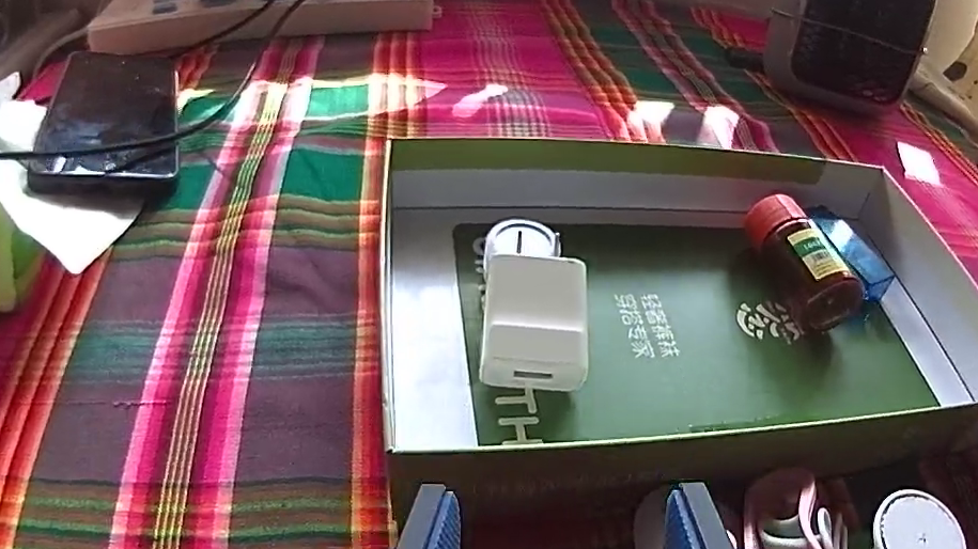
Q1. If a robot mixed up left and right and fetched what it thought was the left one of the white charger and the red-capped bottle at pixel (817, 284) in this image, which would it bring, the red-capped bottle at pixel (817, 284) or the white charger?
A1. The red-capped bottle.

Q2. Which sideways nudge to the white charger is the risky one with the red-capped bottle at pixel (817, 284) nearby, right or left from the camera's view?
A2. Right.

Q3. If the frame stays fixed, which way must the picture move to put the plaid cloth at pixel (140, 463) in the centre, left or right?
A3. Right.

